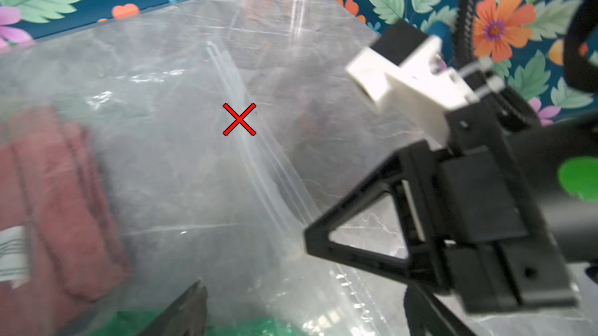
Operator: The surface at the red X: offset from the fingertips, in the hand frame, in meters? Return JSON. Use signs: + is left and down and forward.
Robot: {"left_m": 0.08, "down_m": -0.02, "forward_m": 0.19}
